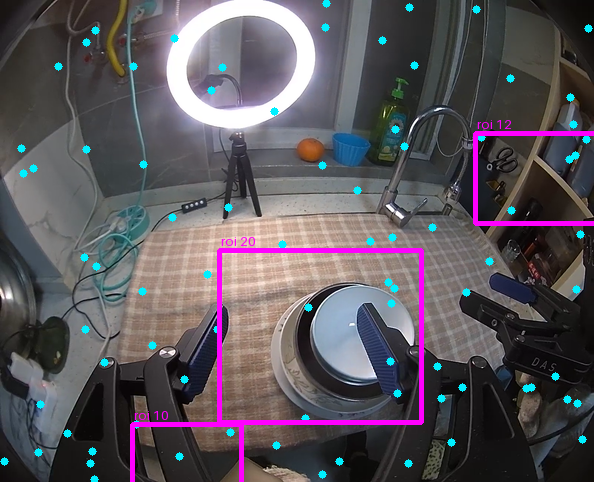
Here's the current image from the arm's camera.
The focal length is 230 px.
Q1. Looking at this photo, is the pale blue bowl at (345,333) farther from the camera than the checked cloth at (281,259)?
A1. No

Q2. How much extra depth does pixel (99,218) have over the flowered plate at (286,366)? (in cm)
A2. 22.7

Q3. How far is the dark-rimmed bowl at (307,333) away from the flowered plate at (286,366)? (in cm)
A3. 5.9

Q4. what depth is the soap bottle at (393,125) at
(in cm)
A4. 52.9

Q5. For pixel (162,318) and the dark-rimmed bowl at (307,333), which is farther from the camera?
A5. pixel (162,318)

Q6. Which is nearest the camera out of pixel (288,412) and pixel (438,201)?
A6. pixel (288,412)

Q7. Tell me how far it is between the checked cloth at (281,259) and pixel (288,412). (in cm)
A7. 26.4

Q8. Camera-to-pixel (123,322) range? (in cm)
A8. 29.2

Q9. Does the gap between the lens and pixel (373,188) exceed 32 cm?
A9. Yes

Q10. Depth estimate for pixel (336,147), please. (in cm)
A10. 57.3

